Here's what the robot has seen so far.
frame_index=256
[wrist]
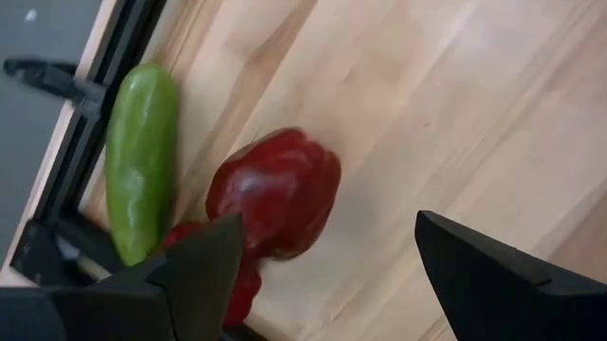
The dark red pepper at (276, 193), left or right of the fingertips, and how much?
Lining my fingers up with the dark red pepper at (276, 193) takes a sideways move of 26 millimetres to the left.
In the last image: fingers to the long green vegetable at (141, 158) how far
The long green vegetable at (141, 158) is located 164 millimetres from the end effector's fingertips.
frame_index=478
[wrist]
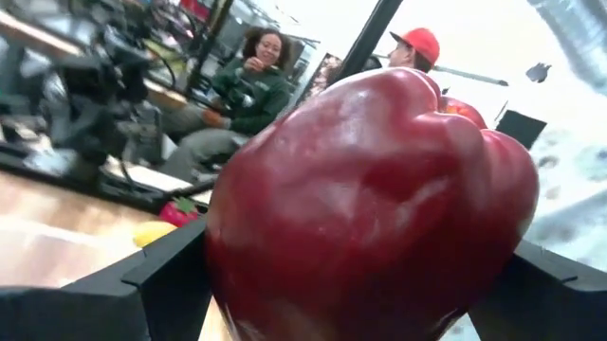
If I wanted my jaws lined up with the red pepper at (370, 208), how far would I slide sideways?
I need to move sideways to line up with the red pepper at (370, 208), and the move is 2 millimetres to the right.
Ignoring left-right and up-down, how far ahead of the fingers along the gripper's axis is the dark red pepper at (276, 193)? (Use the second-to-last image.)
The gripper's remaining advance to be level with the dark red pepper at (276, 193) is 56 millimetres.
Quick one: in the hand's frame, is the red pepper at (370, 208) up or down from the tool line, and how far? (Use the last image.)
The up/down move of the end effector in its own frame that lines it up with the red pepper at (370, 208) is 30 millimetres up.
